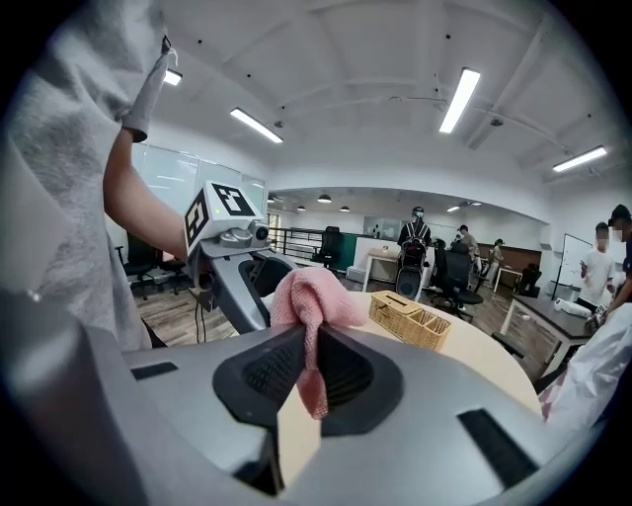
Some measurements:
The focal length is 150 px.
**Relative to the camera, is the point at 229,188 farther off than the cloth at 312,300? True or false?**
true

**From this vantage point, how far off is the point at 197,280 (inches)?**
5.5 in

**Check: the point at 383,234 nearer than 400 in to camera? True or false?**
true

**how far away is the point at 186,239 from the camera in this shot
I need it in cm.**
14.9 cm

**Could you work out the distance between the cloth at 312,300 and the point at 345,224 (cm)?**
500.0 cm

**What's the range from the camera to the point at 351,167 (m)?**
3.213 m

